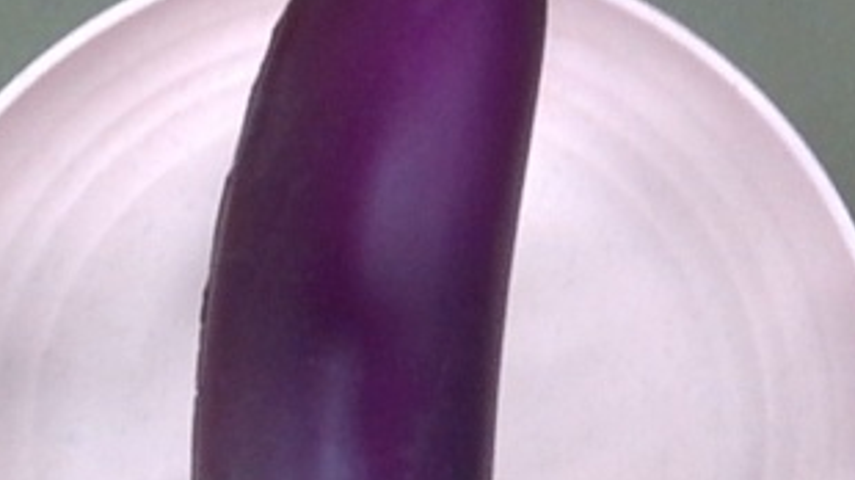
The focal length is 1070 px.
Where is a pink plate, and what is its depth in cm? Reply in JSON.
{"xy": [699, 473], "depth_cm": 22.4}
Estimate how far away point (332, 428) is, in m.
0.114
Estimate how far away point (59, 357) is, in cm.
21.0
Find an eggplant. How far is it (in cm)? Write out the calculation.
Location: (368, 211)
Endpoints: (202, 335), (498, 369)
Span in the image = sqrt((498 - 202)**2 + (369 - 335)**2) = 298 px
True span ~ 3.5 cm
Depth = focal length * true span / span in the image = 1070 * 3.5 / 298 = 12.6 cm
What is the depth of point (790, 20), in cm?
23.0
